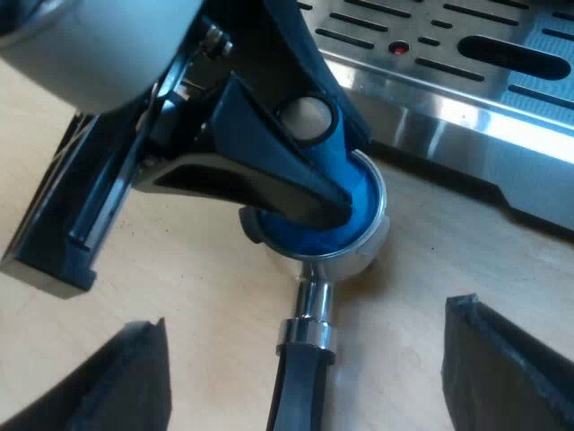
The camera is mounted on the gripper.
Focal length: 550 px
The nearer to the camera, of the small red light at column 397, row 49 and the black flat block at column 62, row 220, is the black flat block.
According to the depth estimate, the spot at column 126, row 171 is 15 cm from the camera.
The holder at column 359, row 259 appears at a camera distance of 23 cm.
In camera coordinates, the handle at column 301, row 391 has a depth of 22 cm.
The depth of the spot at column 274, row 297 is 28 cm.
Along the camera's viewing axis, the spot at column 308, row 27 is 31 cm out.
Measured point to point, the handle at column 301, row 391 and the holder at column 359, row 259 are 6 cm apart.
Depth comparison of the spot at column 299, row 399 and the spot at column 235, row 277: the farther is the spot at column 235, row 277.
